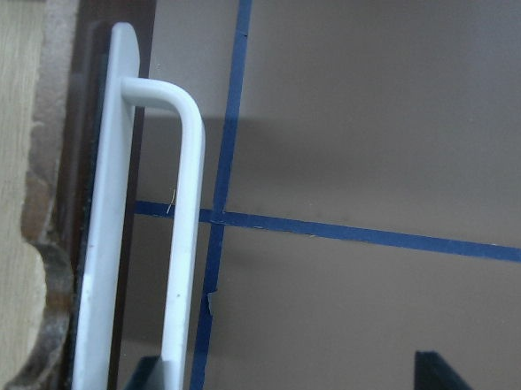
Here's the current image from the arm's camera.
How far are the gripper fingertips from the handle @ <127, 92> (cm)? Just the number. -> 11.9
